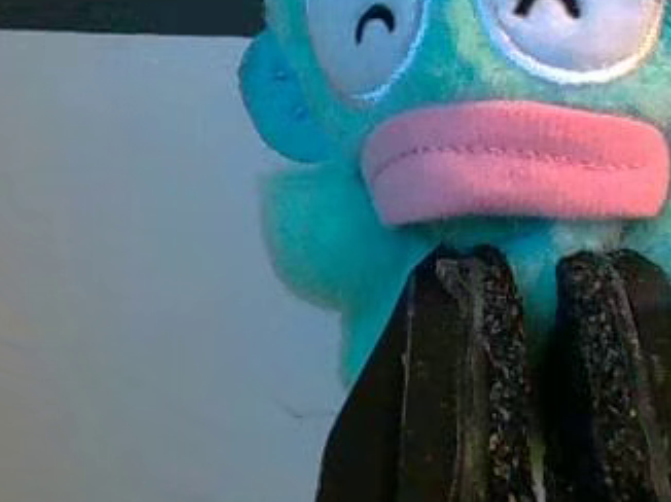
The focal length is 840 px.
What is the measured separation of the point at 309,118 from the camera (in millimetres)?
122

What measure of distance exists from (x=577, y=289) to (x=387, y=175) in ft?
0.093

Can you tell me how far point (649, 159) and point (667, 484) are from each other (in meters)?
0.043

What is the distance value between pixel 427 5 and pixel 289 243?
4.0 centimetres

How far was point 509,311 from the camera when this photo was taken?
0.270 ft

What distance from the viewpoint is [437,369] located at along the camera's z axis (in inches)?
2.98

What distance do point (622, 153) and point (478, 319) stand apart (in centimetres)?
3.0

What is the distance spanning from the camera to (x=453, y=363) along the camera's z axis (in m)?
0.076

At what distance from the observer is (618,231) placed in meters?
0.097

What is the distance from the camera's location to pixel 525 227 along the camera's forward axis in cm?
9.6

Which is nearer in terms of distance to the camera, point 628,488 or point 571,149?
point 628,488

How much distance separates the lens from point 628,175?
94 mm

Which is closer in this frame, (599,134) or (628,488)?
(628,488)

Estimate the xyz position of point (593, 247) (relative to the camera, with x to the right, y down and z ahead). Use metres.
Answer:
(0.030, 0.000, 0.094)

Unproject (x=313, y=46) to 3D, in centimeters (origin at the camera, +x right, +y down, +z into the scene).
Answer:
(-0.3, -2.8, 11.3)

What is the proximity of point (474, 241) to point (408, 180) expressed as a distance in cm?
1.1

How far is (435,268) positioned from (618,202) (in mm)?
24

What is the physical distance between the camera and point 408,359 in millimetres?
78

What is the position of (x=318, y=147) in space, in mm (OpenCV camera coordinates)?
(-2, -15, 122)

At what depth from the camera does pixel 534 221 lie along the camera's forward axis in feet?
0.313
